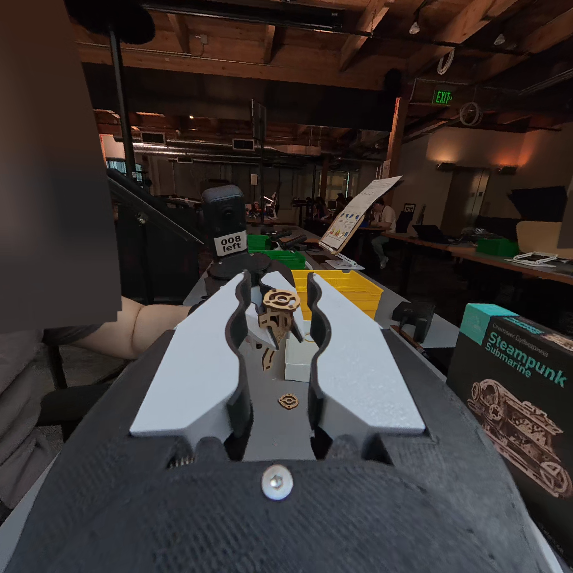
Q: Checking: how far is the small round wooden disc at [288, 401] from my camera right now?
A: 0.40 m.
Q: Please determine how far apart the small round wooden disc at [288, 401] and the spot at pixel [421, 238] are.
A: 2.64 m.
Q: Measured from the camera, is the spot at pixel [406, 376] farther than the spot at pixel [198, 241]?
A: No.
